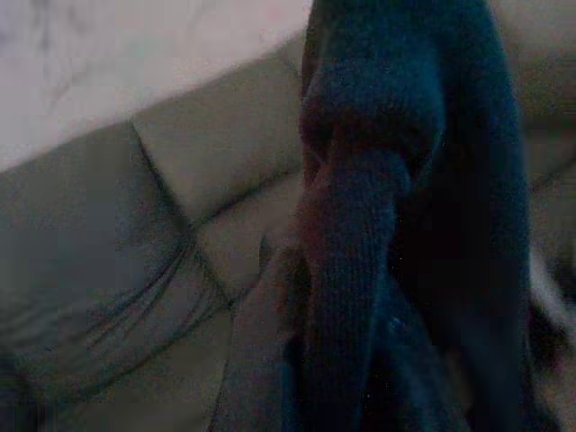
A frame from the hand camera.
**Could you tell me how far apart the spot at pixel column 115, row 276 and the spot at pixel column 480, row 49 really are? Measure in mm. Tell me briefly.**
Close to 938 mm.

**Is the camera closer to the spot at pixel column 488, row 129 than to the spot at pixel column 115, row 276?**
Yes

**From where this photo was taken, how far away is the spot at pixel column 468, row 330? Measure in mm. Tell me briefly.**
87 mm from the camera.

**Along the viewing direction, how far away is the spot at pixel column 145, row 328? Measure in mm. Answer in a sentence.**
The camera is 863 mm from the spot at pixel column 145, row 328.

